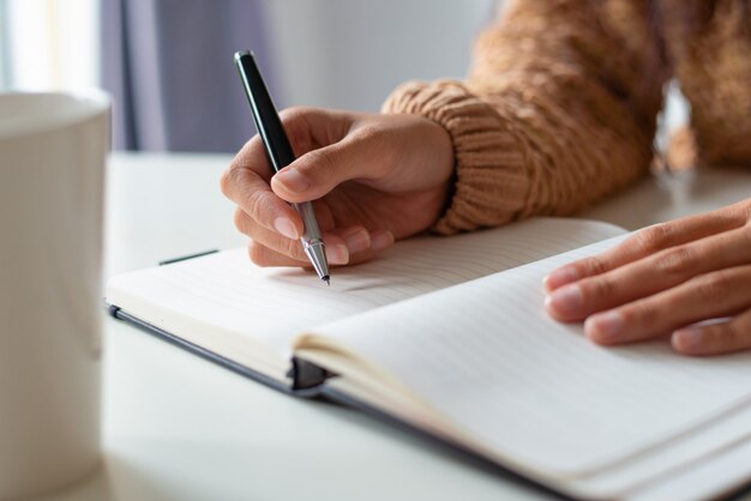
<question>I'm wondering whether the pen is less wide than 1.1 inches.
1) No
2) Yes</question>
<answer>2</answer>
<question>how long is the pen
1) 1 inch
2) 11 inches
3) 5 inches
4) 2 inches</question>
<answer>3</answer>
